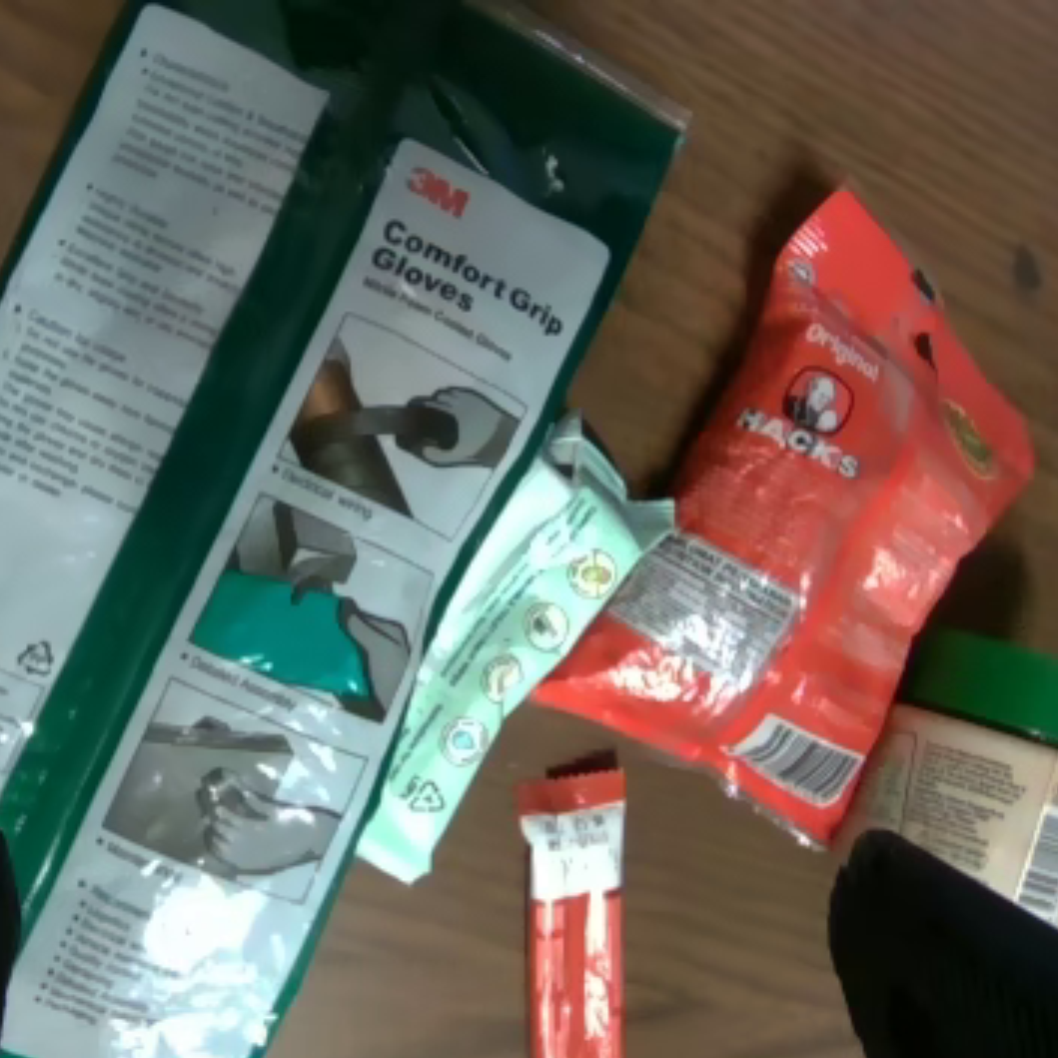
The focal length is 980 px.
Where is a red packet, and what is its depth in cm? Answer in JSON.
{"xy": [567, 807], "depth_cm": 28.4}
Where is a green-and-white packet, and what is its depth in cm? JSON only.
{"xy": [573, 534], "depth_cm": 25.5}
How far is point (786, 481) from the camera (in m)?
0.26
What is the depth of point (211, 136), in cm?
23.1
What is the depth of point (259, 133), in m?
0.23
